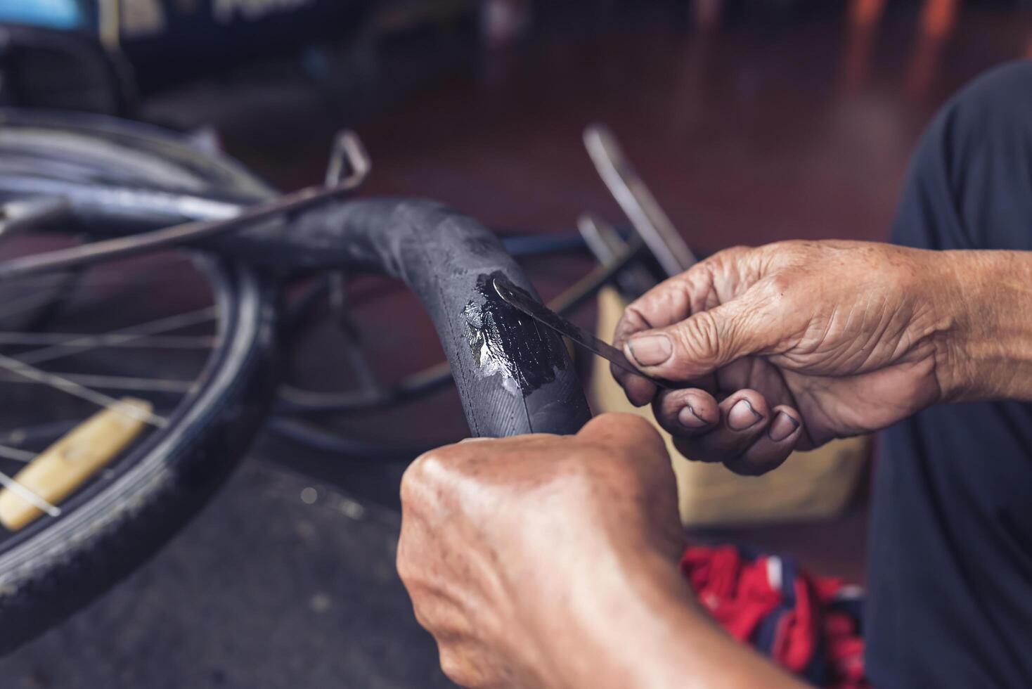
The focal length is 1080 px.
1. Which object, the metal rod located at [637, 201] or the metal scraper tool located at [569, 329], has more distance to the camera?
Looking at the metal rod located at [637, 201] and the metal scraper tool located at [569, 329], the one further back is the metal rod.
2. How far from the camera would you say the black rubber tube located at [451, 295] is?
The estimated depth of the black rubber tube located at [451, 295] from the camera is 15.0 inches.
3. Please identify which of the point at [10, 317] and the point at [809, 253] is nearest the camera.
The nearer to the camera, of the point at [10, 317] and the point at [809, 253], is the point at [809, 253].
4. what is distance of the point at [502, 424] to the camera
The point at [502, 424] has a depth from the camera of 13.8 inches.
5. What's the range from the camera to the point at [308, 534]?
The camera depth at the point at [308, 534] is 26.4 inches.
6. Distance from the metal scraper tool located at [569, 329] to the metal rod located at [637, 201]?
The real-world distance between the metal rod located at [637, 201] and the metal scraper tool located at [569, 329] is approximately 14.8 inches.
